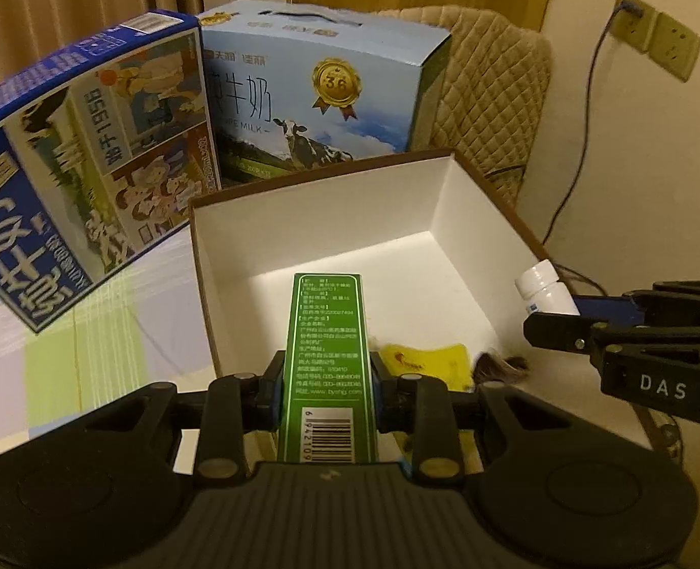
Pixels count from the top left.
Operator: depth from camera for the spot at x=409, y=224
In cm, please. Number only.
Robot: 39.9
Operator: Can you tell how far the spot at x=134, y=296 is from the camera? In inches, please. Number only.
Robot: 13.6
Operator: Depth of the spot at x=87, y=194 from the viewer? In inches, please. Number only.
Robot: 10.7
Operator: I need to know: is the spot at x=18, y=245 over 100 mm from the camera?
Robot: Yes
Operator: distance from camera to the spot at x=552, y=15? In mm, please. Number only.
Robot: 508
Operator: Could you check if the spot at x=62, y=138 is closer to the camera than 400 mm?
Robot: Yes
